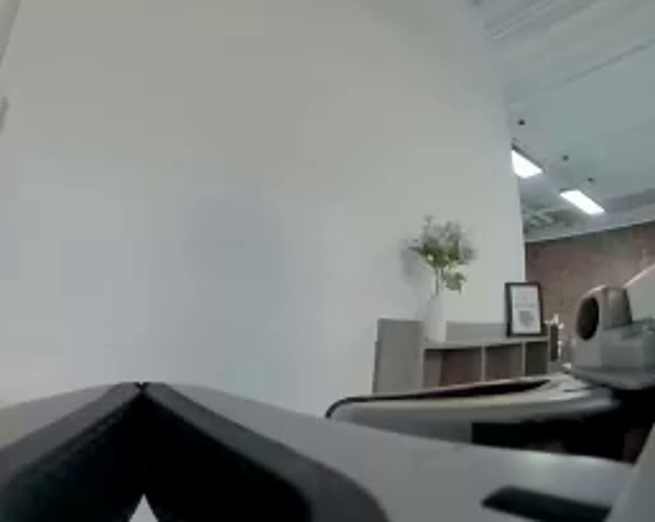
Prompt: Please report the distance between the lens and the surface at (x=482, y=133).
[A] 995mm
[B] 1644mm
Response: [B] 1644mm

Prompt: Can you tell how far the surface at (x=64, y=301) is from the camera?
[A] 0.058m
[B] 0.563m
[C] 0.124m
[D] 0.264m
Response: [B] 0.563m

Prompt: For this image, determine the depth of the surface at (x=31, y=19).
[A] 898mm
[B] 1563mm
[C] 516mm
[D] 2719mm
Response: [C] 516mm

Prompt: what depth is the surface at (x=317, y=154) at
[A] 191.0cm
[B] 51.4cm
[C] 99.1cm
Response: [C] 99.1cm

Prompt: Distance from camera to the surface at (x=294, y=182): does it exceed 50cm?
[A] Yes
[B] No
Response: [A] Yes

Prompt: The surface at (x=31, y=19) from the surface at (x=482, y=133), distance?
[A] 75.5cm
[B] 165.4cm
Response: [B] 165.4cm

